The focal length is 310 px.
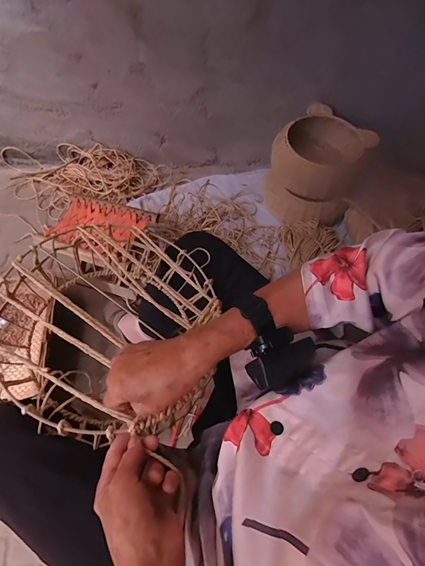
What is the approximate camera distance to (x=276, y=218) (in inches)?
50.12

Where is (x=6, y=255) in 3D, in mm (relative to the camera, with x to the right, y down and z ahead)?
(-702, -93, 1065)

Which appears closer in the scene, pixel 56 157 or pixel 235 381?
pixel 235 381

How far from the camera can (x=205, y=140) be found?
128.2 centimetres

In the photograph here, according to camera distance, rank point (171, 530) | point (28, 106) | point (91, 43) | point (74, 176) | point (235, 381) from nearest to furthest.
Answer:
1. point (171, 530)
2. point (235, 381)
3. point (91, 43)
4. point (28, 106)
5. point (74, 176)

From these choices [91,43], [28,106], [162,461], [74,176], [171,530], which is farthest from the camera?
[74,176]

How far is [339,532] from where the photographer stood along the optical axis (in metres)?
0.190

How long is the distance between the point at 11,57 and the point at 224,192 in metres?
0.796

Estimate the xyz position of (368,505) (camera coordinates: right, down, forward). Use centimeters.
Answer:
(9.6, 13.7, 19.3)

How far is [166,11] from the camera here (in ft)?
3.056

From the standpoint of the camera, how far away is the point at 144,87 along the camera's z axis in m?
1.055

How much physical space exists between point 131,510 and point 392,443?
0.702 ft

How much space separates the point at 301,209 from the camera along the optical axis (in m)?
1.188

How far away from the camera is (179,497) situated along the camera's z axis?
0.318 metres

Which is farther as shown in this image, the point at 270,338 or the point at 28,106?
the point at 28,106

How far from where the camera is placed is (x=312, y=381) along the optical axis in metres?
0.313

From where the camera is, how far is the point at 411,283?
27.9 cm

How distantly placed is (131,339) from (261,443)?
627 millimetres

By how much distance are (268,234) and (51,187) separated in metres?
0.865

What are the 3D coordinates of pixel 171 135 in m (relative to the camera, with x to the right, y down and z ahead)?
(-0.159, -0.577, 1.222)

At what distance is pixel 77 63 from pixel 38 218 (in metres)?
0.530

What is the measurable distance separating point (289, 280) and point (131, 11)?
38.60 inches

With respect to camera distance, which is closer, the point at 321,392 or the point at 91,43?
the point at 321,392
